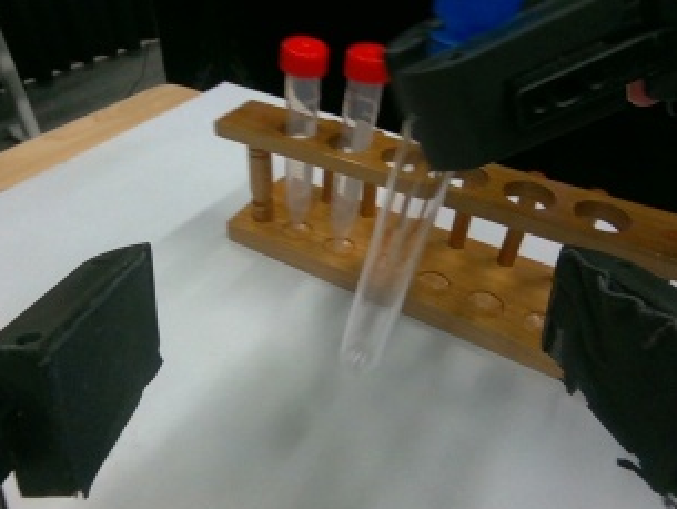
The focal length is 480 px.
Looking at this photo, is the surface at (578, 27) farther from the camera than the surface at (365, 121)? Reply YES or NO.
NO
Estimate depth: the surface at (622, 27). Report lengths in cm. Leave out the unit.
8.8
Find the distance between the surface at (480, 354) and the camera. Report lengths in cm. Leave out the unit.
25.8
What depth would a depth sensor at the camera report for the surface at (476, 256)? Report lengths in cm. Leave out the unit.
29.4
